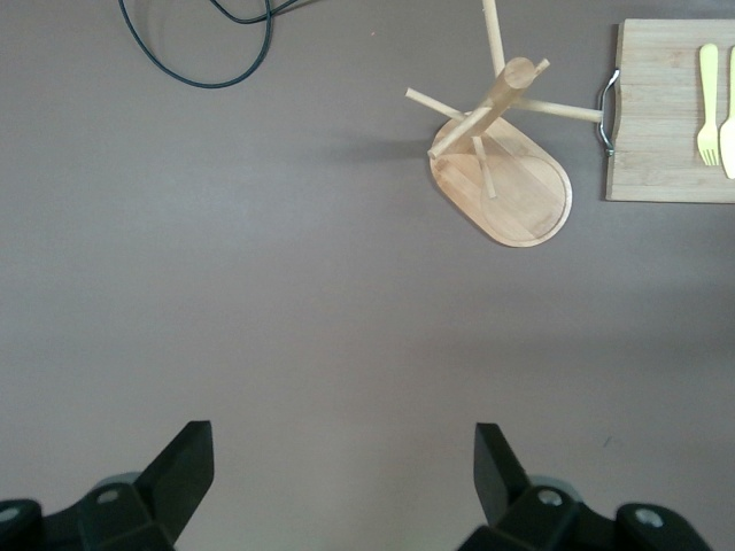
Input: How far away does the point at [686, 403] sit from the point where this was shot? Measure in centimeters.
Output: 65.4 cm
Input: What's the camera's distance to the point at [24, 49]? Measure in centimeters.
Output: 63.3 cm
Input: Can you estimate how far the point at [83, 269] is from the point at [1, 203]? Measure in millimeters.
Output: 152 mm
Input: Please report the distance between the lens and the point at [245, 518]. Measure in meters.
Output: 0.696 m
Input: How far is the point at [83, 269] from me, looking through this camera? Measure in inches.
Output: 26.1 in
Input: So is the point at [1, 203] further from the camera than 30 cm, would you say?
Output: Yes
